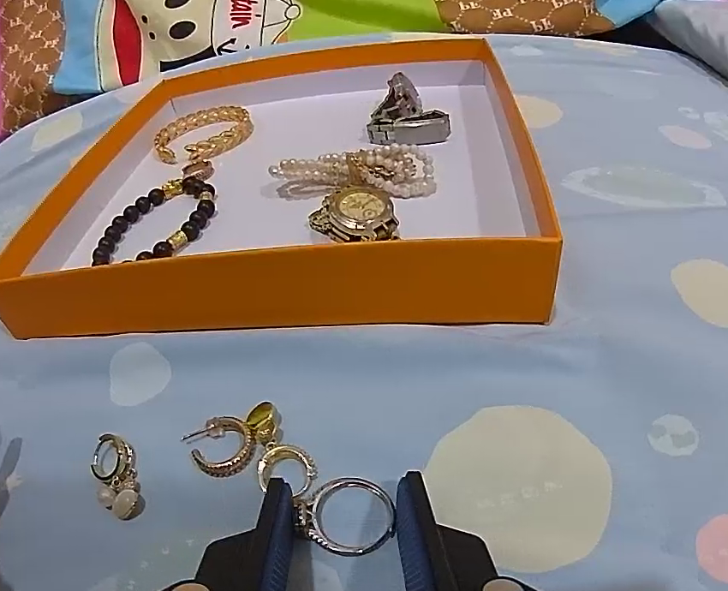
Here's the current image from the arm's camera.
[request] Which lies at the greater depth: the gold watch near (355, 214) or the blue blanket near (642, 347)? Reply in plain English.
[reply] The gold watch sits farther back.
[request] From the camera's viewpoint, is the orange box near (257, 304) closer in than the spot at pixel (694, 16)? Yes or no?
[reply] yes
[request] From where the camera sits, does the spot at pixel (184, 325) lie nearer than the pearl drop earring near (120, 480)? Yes or no?
[reply] no
[request] Which one is less deep in the scene, the spot at pixel (207, 242) or the silver watch near (411, 120)? Reply in plain English.
[reply] That would be the spot at pixel (207, 242).
